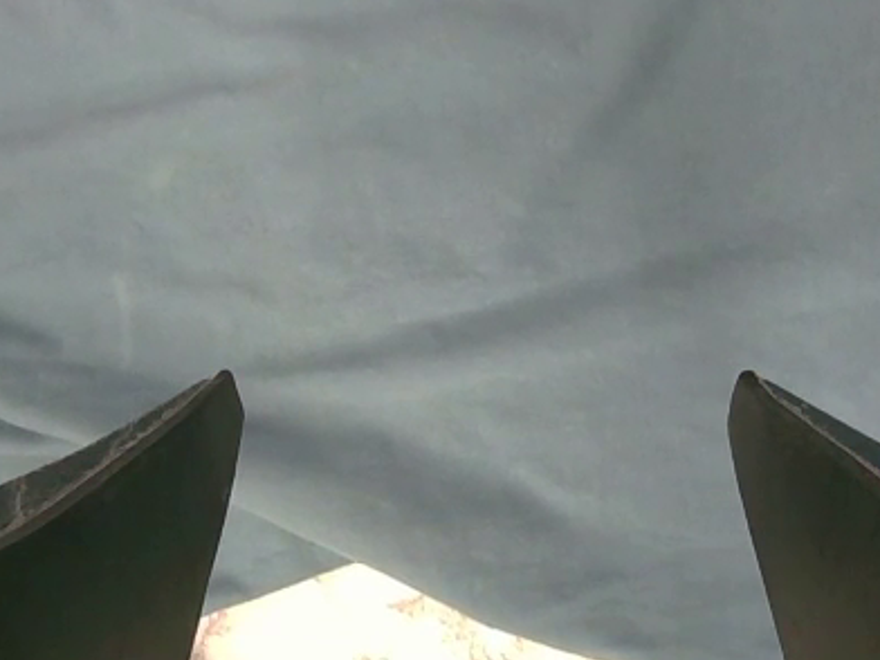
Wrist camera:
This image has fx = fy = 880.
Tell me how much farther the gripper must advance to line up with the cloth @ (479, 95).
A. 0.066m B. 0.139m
B
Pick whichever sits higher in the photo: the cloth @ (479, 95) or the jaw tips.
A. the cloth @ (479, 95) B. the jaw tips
A
